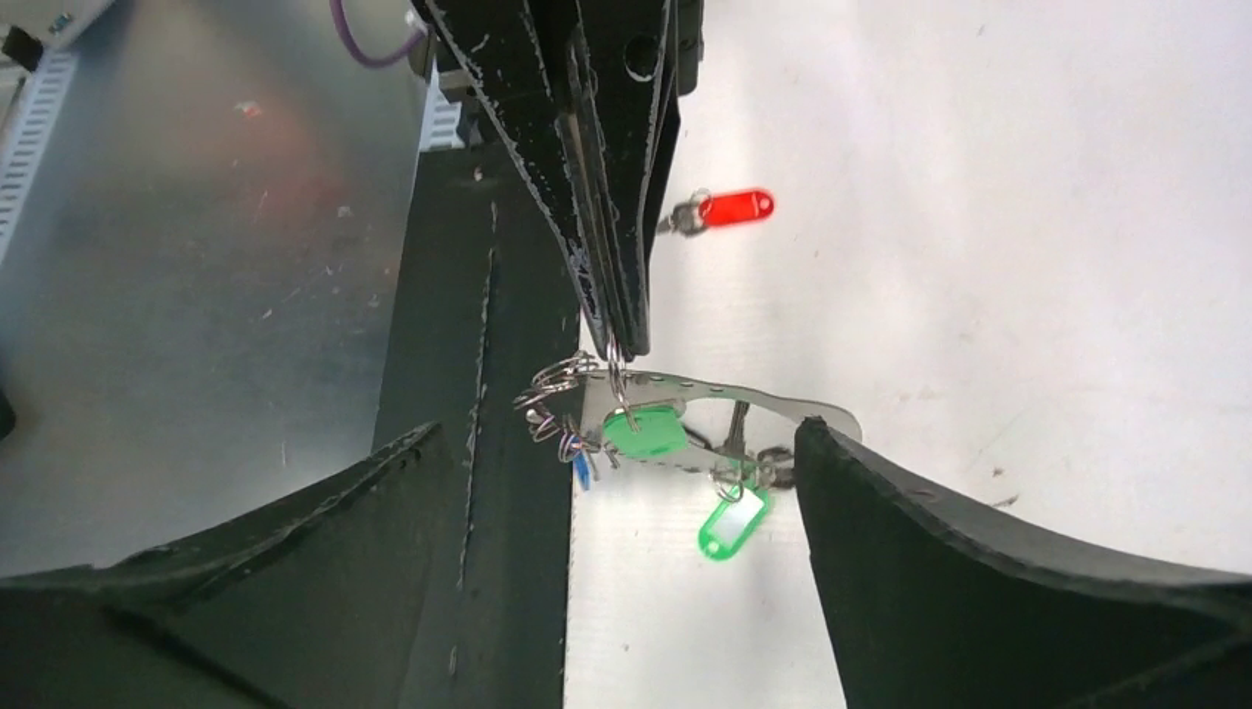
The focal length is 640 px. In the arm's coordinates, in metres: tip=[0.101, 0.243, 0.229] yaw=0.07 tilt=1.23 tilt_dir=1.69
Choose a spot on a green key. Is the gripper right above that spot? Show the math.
Green key: at (659, 439)
Where the gripper would land: (683, 522)
Gap right in the picture ≈ 0.005 m, after correcting for the viewing angle (in raw pixels, the point is left of the landing spot)
Gap up in the picture ≈ 0.010 m
Picture right, in the arm's axes = (cos(yaw), sin(yaw)) = (cos(0.07), sin(0.07)) = (0.998, 0.070)
Picture up, in the arm's axes = (-sin(yaw), cos(yaw)) = (-0.070, 0.998)
Move = gap right × picture right + gap up × picture up = 0.005 × (0.998, 0.070) + 0.010 × (-0.070, 0.998) = (0.004, 0.010) m
Goal = tip + move = (0.101, 0.243) + (0.004, 0.010) = (0.105, 0.253) m
Length of the move = √(0.004² + 0.010²) = 0.011 m
Lined up (within 0.02 m)? 0.011 < 0.02, so yes
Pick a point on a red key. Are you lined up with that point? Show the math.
Red key: at (737, 207)
Where the gripper would land: (683, 522)
Gap right in the picture ≈ 0.041 m
Gap up in the picture ≈ 0.196 m
Picture right, in the arm's axes = (cos(yaw), sin(yaw)) = (cos(0.07), sin(0.07)) = (0.998, 0.070)
Picture up, in the arm's axes = (-sin(yaw), cos(yaw)) = (-0.070, 0.998)
Move = gap right × picture right + gap up × picture up = 0.041 × (0.998, 0.070) + 0.196 × (-0.070, 0.998) = (0.027, 0.198) m
Goal = tip + move = (0.101, 0.243) + (0.027, 0.198) = (0.128, 0.441) m
Length of the move = √(0.027² + 0.198²) = 0.200 m
Lined up (within 0.02 m)? 0.200 ≥ 0.02, so no
